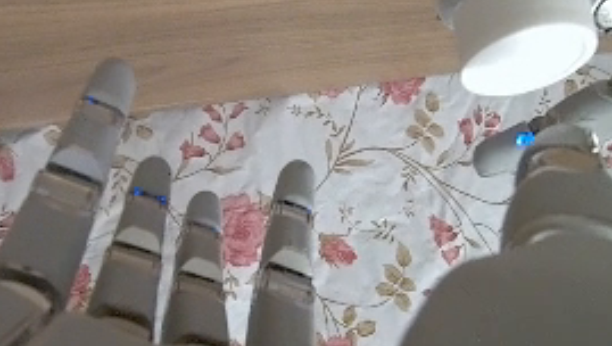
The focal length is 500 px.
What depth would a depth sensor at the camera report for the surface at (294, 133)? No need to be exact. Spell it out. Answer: Sixty-one centimetres
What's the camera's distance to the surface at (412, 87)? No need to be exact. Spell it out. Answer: Sixty-five centimetres
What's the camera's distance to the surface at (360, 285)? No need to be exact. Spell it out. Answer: Fifty-eight centimetres
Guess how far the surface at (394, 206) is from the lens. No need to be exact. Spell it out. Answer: Sixty-one centimetres
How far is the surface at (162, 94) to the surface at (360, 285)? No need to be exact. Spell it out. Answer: Thirty centimetres
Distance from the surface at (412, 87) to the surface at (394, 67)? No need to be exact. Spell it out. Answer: Five centimetres
